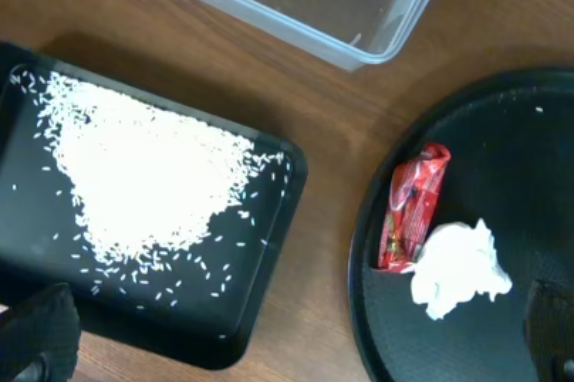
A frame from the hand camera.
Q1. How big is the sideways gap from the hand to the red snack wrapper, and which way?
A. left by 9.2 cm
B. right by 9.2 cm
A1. B

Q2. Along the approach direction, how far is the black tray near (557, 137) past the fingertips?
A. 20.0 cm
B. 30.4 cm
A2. B

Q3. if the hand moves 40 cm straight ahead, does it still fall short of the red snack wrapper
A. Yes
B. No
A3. B

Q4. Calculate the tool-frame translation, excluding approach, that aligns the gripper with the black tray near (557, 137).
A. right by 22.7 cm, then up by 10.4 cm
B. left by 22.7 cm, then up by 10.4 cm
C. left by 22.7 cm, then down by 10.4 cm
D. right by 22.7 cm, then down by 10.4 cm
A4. D

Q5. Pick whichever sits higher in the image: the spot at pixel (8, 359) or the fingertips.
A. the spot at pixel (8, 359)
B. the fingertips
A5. B

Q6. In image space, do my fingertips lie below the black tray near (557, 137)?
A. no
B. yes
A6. B

